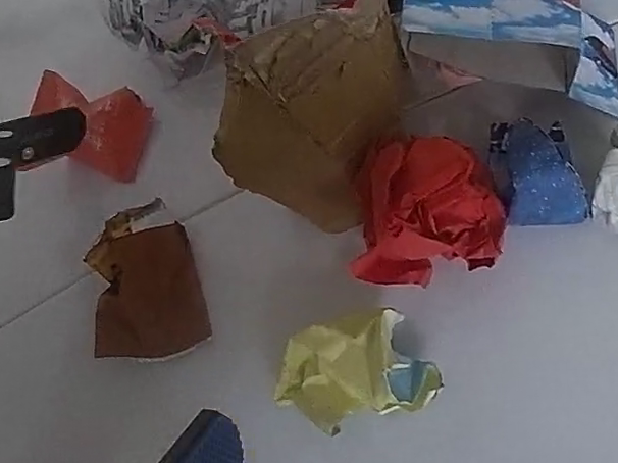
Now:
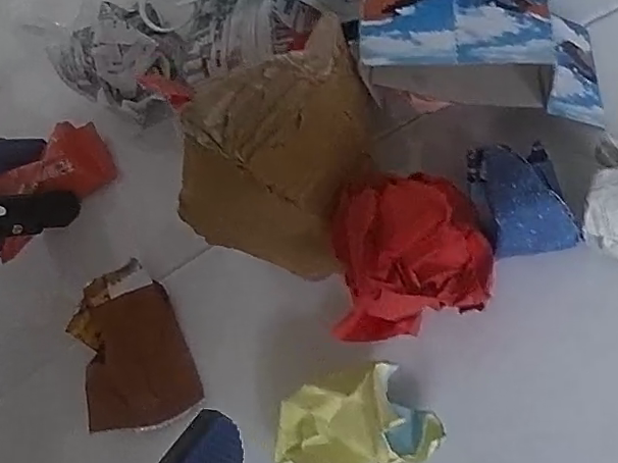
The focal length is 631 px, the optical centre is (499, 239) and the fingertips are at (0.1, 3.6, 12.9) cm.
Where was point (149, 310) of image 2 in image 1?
[168, 248]
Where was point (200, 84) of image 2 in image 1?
[245, 37]
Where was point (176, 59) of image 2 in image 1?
[221, 18]
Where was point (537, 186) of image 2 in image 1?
[554, 157]
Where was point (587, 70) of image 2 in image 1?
[610, 65]
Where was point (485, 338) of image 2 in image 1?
[492, 300]
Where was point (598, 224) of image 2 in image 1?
[607, 199]
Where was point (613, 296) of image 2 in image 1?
[617, 272]
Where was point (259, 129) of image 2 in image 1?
[303, 74]
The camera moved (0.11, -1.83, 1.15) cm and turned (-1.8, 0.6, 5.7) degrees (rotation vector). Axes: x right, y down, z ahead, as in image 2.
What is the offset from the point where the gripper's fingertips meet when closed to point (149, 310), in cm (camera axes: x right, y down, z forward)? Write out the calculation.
Match in image 1: (168, 248)
Lens distortion: too large to triangulate
Depth by eye: about 22.2 cm
Right of the camera: about -13.9 cm
Down from the camera: about 2.8 cm
Offset = (right, down, depth) - fingertips = (-13.9, 2.8, 22.2) - (0.1, 3.6, 12.9) = (-14.0, -0.8, 9.3) cm
Is that point where the fingertips would close? no
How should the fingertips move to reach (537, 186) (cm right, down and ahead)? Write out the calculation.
Match in image 1: (554, 157)
Lens distortion: small
With the camera's turn undone = (554, 157) rotated by (1.8, -0.6, -5.7) degrees = (538, 132)
Shift in y = 132 - 186 = -54 px
Pixels from centre = 132 - 239 = -107 px
Depth = (focal length * move down - pixels from centre * move ahead) / shift = (631 * (-1.83) - (-107) * 1.15) / (-54) = (-1154.73 - (-123.05)) / (-54) = -1031.68 / (-54) = 19.1 cm
Right of the camera = (x - centre x) * depth / focal length = (537 - 499) * 19.1 / 631 = 1.2 cm
Down from the camera = (y - centre y) * depth / focal length = (186 - 239) * 19.1 / 631 = -1.6 cm
Offset = (right, down, depth) - fingertips = (1.2, -1.6, 19.1) - (0.1, 3.6, 12.9) = (1.1, -5.2, 6.2) cm
Is that point where the fingertips would close? no
